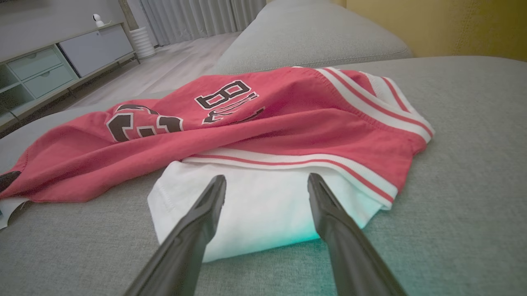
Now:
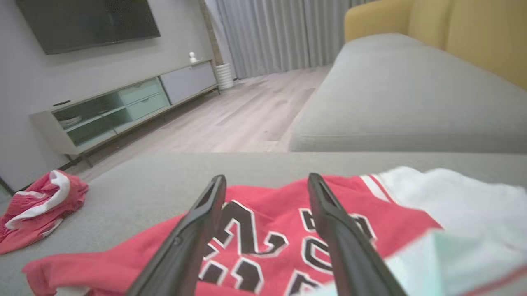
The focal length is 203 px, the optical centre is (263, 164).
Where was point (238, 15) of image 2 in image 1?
out of view
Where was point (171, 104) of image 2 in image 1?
[80, 77]
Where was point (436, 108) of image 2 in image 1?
[317, 44]
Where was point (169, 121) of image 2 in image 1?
[82, 97]
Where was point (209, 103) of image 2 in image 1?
[129, 74]
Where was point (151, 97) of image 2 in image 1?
[52, 70]
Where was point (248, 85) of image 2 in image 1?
[171, 52]
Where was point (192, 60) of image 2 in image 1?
[99, 23]
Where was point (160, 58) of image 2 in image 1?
[56, 22]
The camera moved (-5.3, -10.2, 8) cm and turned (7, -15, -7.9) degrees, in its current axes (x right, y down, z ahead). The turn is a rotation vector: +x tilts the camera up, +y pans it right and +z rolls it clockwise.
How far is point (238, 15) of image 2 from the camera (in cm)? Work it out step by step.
Same point in image 1: out of view, so can't triangulate
Depth by eye: about 333.9 cm
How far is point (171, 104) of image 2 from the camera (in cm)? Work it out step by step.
Same point in image 1: (80, 77)
Lens distortion: too large to triangulate
Depth by eye: about 226.6 cm
